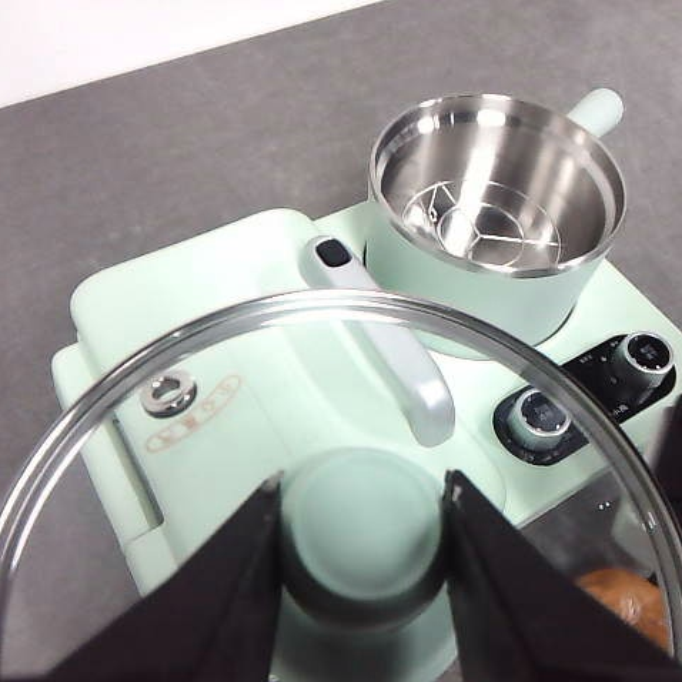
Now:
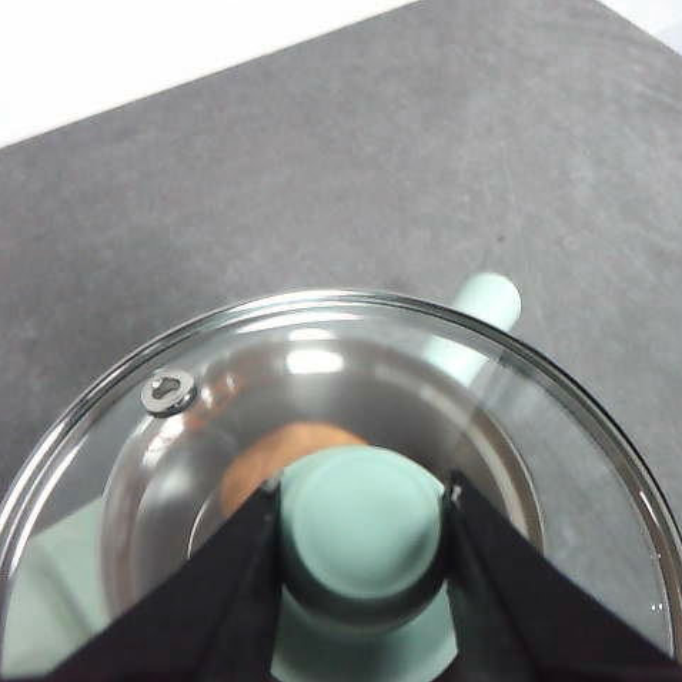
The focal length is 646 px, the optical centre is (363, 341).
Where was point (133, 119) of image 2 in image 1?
[336, 25]
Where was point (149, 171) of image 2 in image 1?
[348, 59]
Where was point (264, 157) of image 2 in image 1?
[430, 54]
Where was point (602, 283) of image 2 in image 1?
out of view
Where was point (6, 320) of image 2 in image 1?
[258, 139]
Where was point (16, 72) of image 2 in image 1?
out of view
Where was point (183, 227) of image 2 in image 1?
[372, 94]
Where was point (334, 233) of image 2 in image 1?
hidden
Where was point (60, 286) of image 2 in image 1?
[291, 123]
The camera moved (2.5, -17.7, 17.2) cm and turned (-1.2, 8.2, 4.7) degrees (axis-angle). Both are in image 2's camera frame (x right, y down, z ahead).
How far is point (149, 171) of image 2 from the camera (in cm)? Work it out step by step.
Same point in image 1: (348, 59)
Lens distortion: small
Corrected for the turn = (348, 59) rotated by (1.2, -8.2, -4.7) degrees = (230, 44)
Parallax in y = 44 - 171 = -127 px
Pixels from centre = 44 - 341 = -297 px
Depth = (focal length * move down - pixels from centre * move ahead) / parallax = (646 * (-17.7) - (-297) * 17.2) / (-127) = (-11434.2 - (-5108.4)) / (-127) = -6325.8 / (-127) = 49.8 cm
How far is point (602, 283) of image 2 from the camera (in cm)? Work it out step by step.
Same point in image 1: out of view, so can't triangulate
Depth ≈ 50.0 cm
